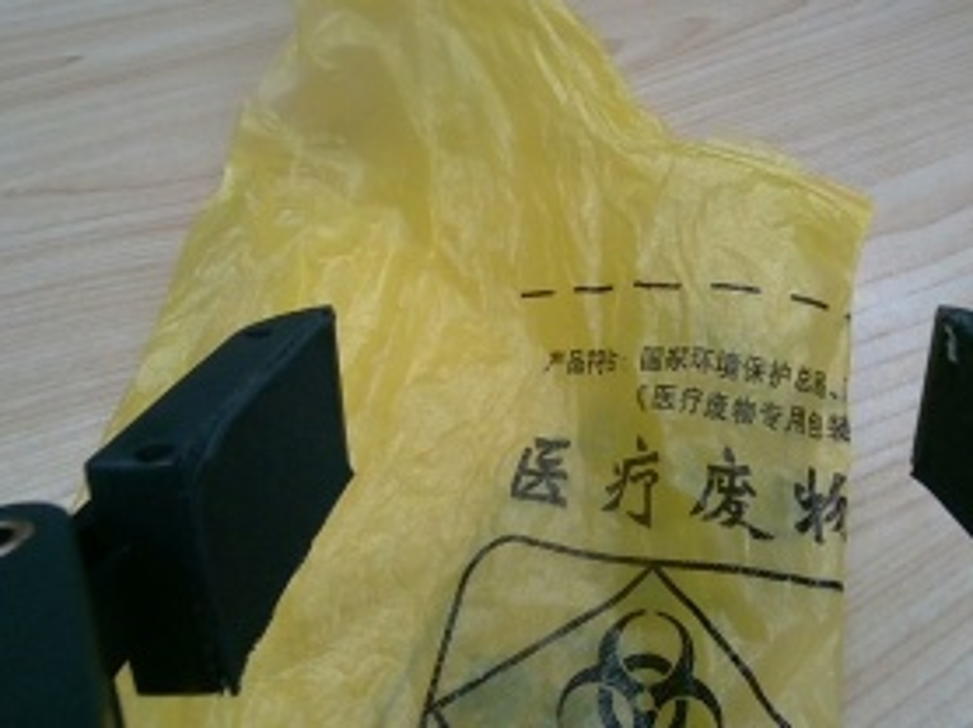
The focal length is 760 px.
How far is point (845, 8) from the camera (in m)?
0.285
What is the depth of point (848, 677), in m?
0.142
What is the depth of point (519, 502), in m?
0.153
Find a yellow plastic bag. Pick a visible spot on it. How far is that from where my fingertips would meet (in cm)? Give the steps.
Where the fingertips would meet: pixel (622, 360), depth ≈ 11.4 cm
Yellow plastic bag: pixel (516, 257), depth ≈ 18.7 cm
Forward = object depth - fingertip depth = 18.7 - 11.4 = 7.3 cm
Right of the fingertips ≈ -2.0 cm
Down from the fingertips ≈ -2.0 cm
Straight-line distance = √(forward² + right² + down²) = √(7.3² + (-2.0)² + (-2.0)²) = 7.8 cm
